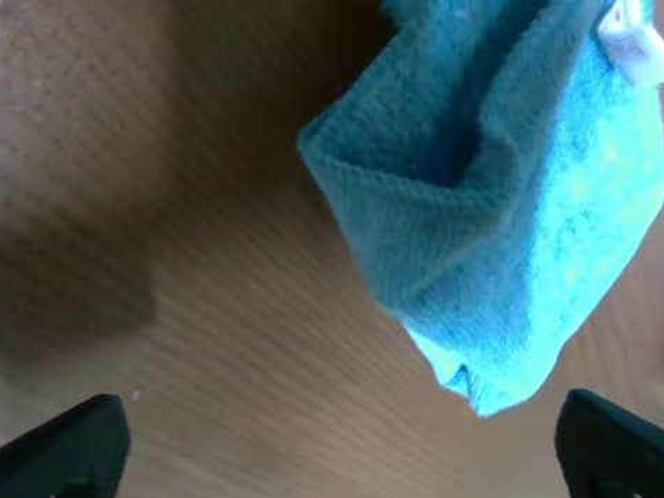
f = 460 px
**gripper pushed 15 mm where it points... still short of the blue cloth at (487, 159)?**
yes

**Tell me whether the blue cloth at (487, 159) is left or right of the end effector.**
right

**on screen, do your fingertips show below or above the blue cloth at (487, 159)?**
below

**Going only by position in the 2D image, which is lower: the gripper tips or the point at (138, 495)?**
the point at (138, 495)

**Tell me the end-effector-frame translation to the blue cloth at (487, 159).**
right: 36 mm / up: 46 mm / forward: 32 mm

